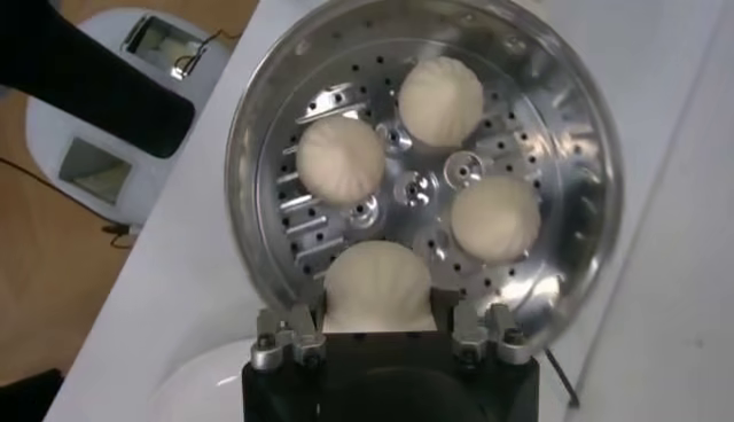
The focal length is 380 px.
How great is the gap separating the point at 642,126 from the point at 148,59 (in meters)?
1.212

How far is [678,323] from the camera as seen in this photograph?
490 millimetres

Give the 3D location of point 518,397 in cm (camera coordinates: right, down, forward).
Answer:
(5.1, 6.2, 12.9)

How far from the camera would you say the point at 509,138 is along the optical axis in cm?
34.9

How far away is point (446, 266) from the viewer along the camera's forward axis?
0.339 meters

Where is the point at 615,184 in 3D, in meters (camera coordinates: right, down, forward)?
(0.188, -0.026, 0.287)

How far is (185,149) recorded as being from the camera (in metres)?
0.486

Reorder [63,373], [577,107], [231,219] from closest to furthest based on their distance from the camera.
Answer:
[231,219] → [577,107] → [63,373]

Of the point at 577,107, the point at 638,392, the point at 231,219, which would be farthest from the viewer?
the point at 638,392

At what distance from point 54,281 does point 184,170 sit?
103.3 centimetres

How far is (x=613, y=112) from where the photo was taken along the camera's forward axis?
20.71 inches

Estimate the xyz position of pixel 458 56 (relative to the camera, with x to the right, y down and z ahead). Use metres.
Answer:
(0.083, -0.152, 0.355)

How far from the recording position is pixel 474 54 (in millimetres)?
351

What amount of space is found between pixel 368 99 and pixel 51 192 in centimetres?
128.8

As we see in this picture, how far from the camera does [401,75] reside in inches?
14.05

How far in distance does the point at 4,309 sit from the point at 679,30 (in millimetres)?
1780

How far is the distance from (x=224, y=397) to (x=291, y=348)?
1.239 ft

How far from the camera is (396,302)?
23.7cm

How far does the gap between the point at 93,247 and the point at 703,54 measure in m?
1.513

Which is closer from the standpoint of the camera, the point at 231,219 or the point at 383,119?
the point at 231,219

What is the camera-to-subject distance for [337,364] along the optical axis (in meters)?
0.147

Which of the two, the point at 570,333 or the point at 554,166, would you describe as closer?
the point at 554,166

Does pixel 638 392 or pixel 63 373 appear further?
pixel 63 373
